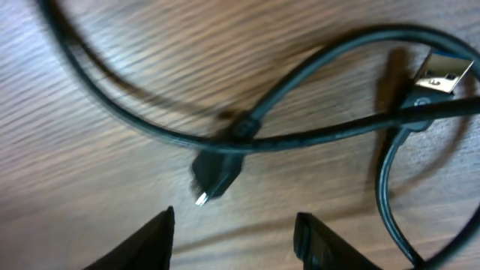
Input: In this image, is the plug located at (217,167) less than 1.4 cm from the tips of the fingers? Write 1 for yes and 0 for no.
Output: 0
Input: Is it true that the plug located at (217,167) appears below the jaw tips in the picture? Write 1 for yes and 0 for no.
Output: 0
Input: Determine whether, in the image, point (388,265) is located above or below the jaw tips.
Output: below
